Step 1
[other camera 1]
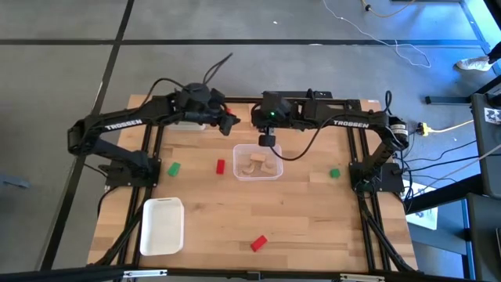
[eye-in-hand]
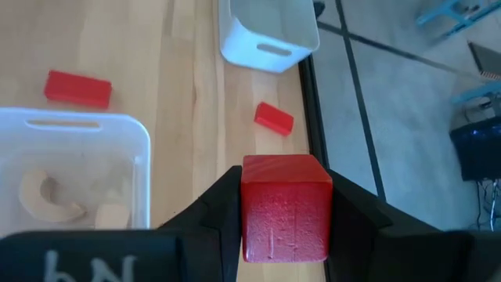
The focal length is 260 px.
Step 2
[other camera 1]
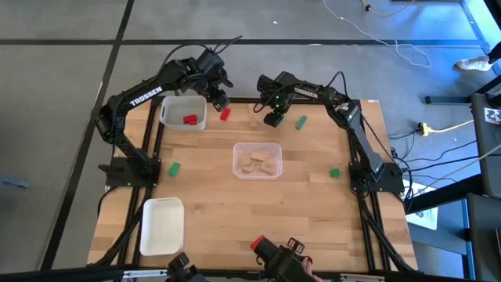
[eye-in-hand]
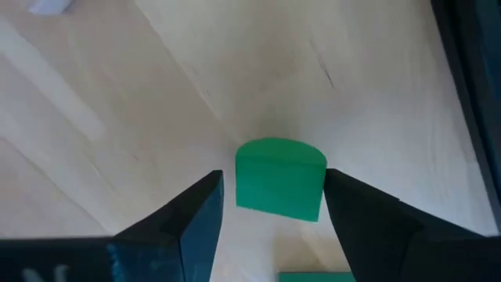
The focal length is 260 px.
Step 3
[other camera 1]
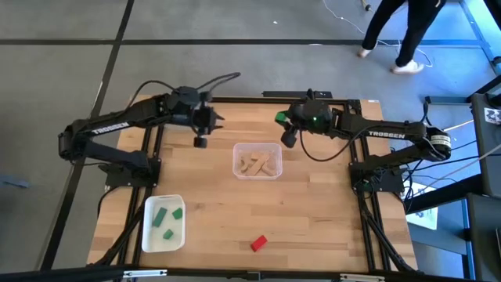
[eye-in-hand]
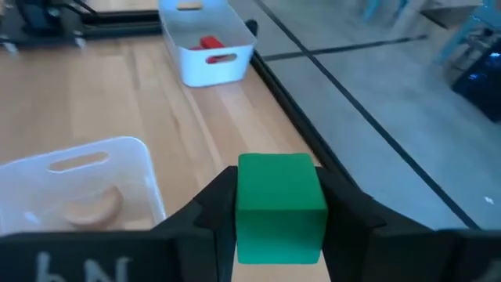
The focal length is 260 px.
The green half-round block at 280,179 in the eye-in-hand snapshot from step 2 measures 4 cm across.
